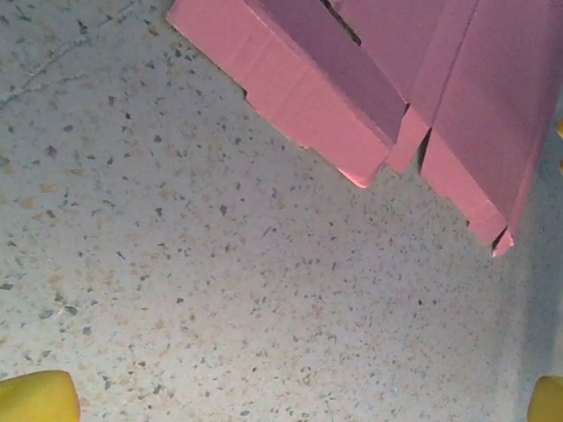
**Question:** Relative to my fingertips, how far to the side is the box near (388, 45), in inches? Return JSON. Use signs: + is left.
**Answer:** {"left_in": -1.8}

**Question:** If the hand keeps moving straight where it points, how far until the fingertips are level with the box near (388, 45), in inches? Return JSON.
**Answer:** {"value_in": 7.6}

**Question:** In the wrist image, what vertical offset does the box near (388, 45) have from the end effector's pointing axis, in inches? Return JSON. Use signs: + is up.
**Answer:** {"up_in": 2.0}

